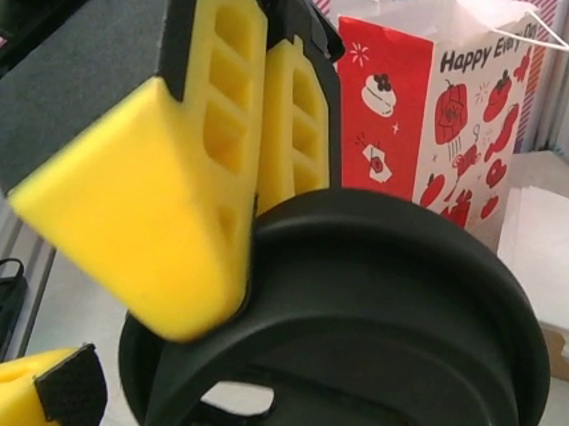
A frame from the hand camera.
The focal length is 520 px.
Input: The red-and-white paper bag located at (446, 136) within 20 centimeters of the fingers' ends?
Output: No
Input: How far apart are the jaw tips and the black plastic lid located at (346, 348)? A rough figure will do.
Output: The black plastic lid located at (346, 348) is 1 centimeter away.
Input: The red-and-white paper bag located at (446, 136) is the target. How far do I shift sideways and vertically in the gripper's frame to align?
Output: The alignment correction needed for the red-and-white paper bag located at (446, 136) in the gripper's own frame is 8.4 centimeters right and 10.9 centimeters down.
